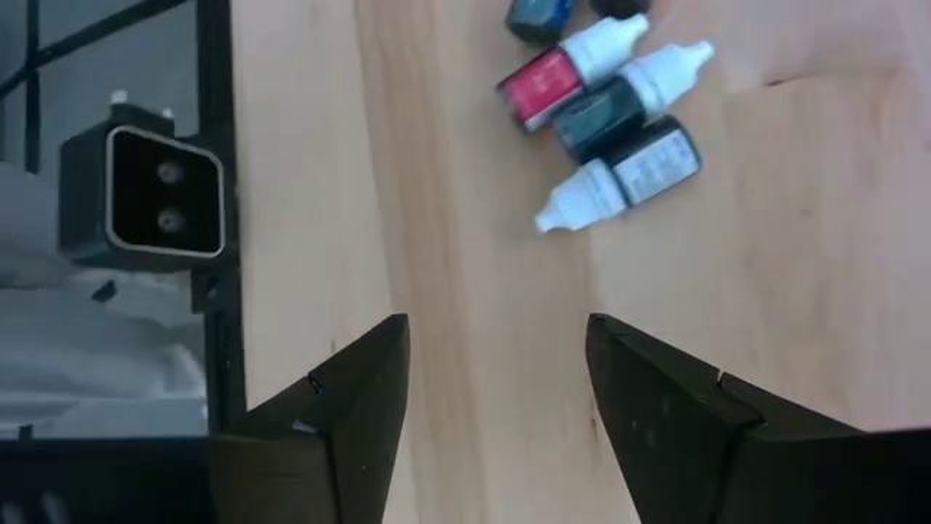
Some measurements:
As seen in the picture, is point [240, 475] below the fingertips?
yes

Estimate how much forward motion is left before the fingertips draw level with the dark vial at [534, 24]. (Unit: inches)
2.7

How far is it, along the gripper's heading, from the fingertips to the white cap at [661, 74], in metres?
0.048

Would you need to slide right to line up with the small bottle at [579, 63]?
yes

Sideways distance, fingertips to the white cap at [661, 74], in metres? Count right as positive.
+0.046

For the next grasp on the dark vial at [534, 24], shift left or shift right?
right

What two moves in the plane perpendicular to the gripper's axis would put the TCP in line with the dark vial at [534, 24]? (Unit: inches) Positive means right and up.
[+0.5, +2.9]

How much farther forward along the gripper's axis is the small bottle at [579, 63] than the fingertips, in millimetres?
56

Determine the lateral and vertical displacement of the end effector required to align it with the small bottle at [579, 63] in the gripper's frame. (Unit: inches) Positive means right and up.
[+0.9, +2.4]

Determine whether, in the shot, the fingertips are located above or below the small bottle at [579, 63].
below

